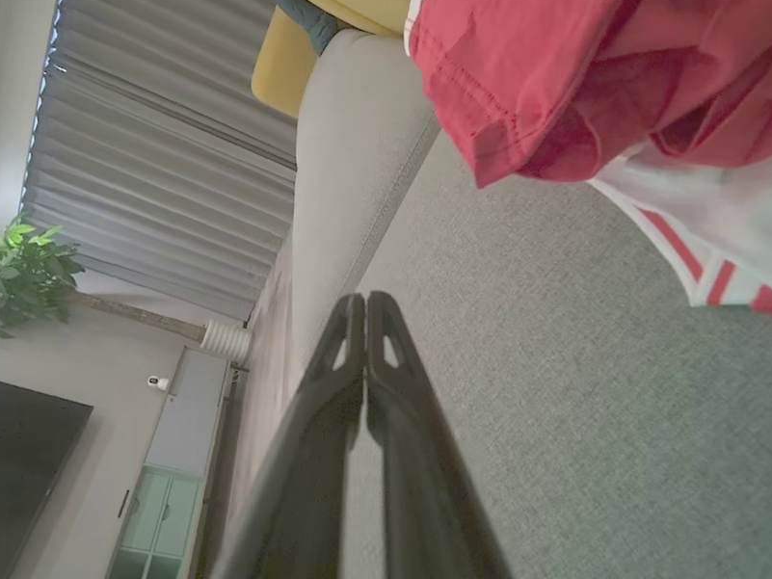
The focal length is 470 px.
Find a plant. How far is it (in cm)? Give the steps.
Pixel: (24, 269)
Opposite edges: (6, 338), (38, 234)
Span in pixels = √((38 - 6)² + (338 - 234)²) = 109 px
True span ≈ 76.3 cm
Distance = focal length · true span / span in pixels = 470 · 76.3 / 109 = 329.0 cm
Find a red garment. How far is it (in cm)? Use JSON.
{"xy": [692, 16], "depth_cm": 11.3}
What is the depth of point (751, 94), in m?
0.118
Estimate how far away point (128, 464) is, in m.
2.793
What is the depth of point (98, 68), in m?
3.497
